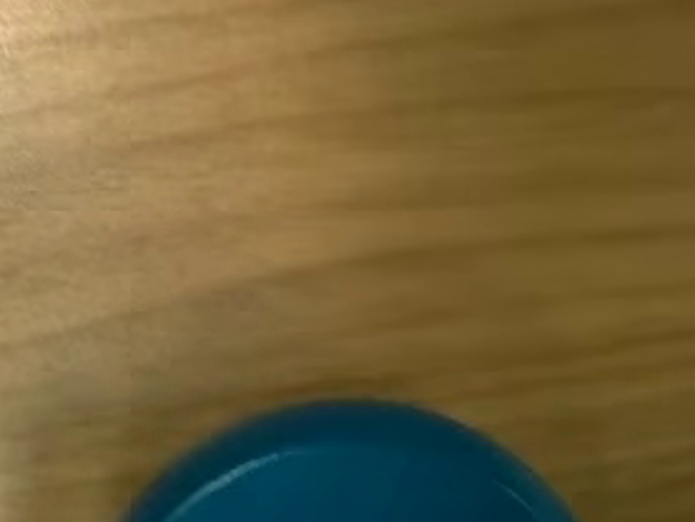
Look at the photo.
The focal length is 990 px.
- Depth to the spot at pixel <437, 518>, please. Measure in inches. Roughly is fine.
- Approx. 4 inches
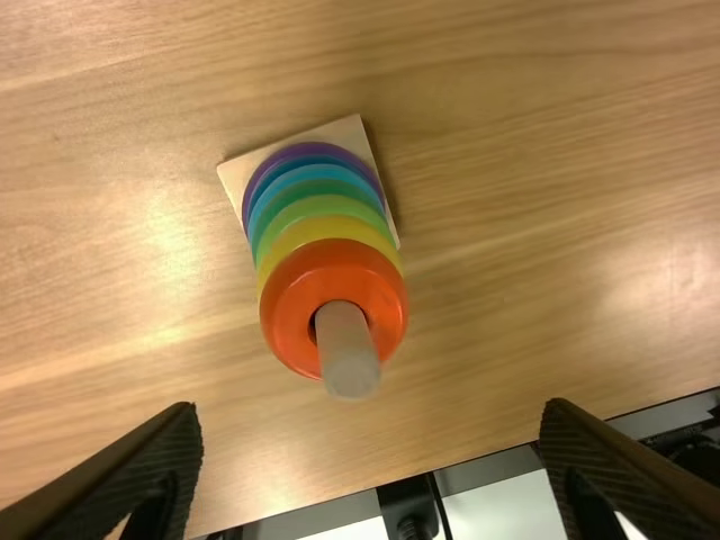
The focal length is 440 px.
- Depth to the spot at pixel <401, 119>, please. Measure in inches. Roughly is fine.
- Approx. 10 inches
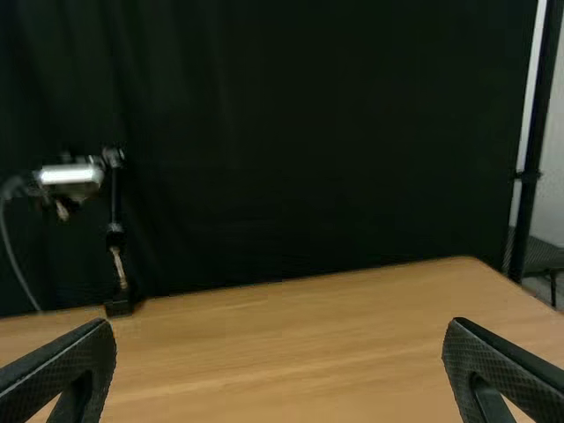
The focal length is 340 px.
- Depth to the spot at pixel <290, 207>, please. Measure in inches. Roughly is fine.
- Approx. 30 inches
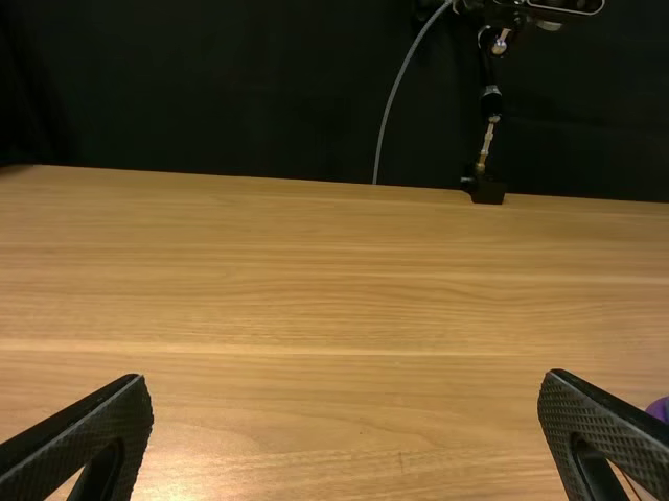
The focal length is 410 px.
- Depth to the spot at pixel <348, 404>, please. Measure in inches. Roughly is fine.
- Approx. 11 inches
